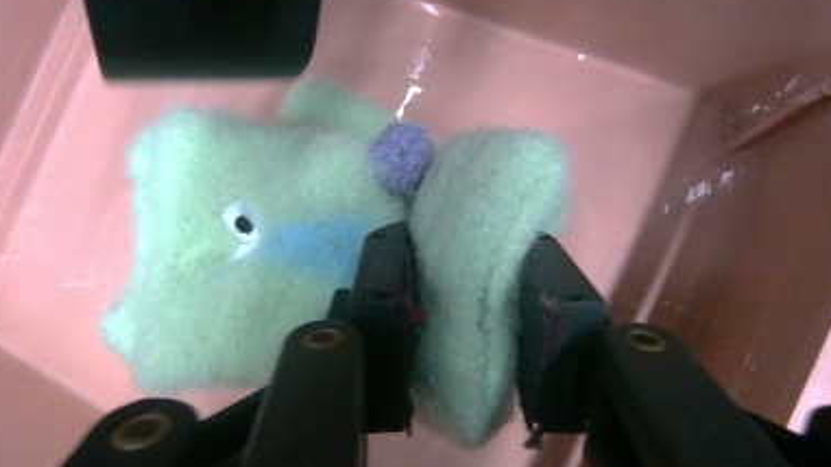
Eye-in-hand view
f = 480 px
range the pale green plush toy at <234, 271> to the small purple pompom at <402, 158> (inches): 1.6
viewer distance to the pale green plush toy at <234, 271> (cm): 9.6
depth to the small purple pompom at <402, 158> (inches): 3.6
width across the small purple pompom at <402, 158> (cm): 1.2
